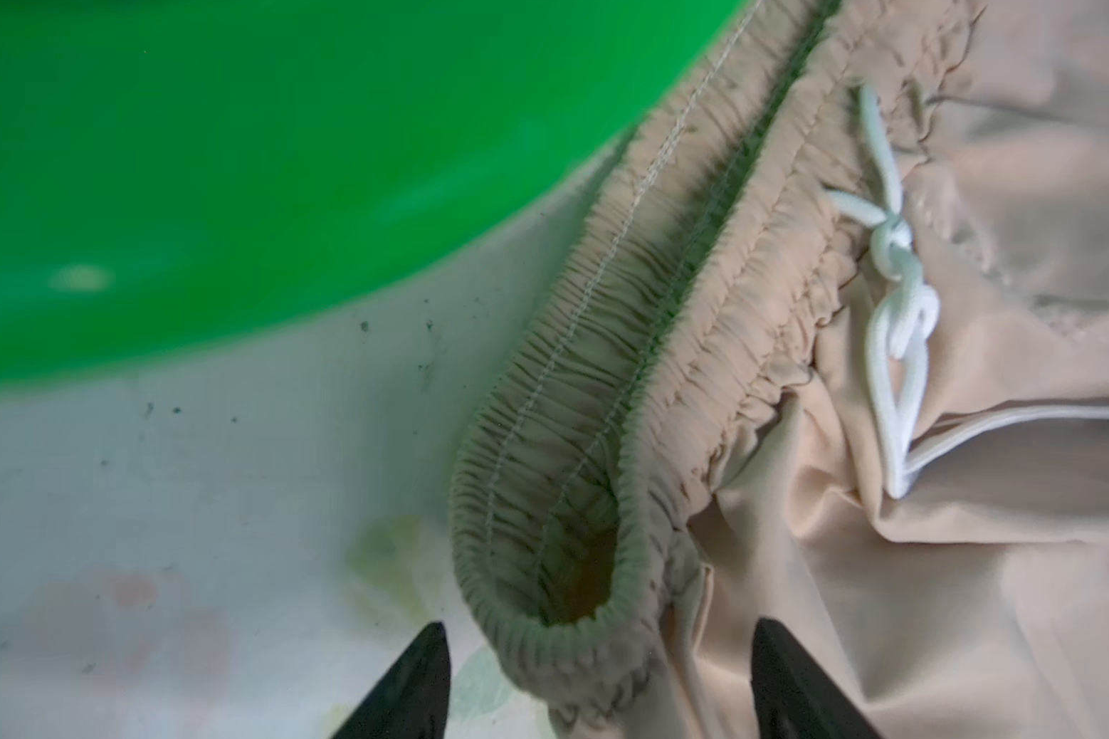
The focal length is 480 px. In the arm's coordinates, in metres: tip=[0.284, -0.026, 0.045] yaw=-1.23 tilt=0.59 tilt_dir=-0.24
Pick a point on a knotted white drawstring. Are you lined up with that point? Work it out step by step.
Knotted white drawstring: at (895, 313)
Where the gripper would land: (596, 642)
Gap right in the image ≈ 0.094 m
Gap up in the image ≈ 0.063 m
Image right, in the arm's axes = (cos(yaw), sin(yaw)) = (cos(-1.23), sin(-1.23)) = (0.334, -0.942)
Image up, in the arm's axes = (-sin(yaw), cos(yaw)) = (0.942, 0.334)
Move = gap right × image right + gap up × image up = 0.094 × (0.334, -0.942) + 0.063 × (0.942, 0.334) = (0.091, -0.068) m
Target = tip + move = (0.284, -0.026) + (0.091, -0.068) = (0.375, -0.094) m
Distance to move = √(0.091² + (-0.068)²) = 0.114 m
Lined up (within 0.02 m)? 0.114 ≥ 0.02, so no
